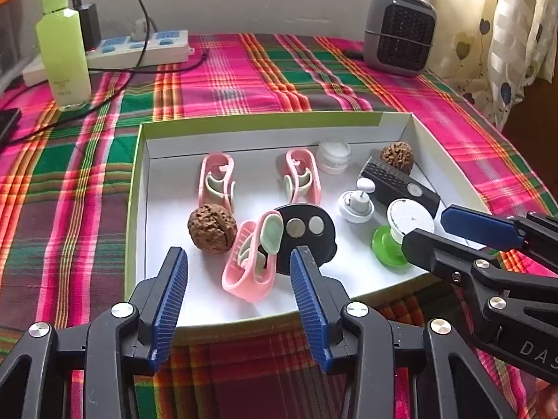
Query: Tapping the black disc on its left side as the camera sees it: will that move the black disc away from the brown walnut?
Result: Yes.
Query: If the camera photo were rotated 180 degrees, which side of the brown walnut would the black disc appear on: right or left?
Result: Left.
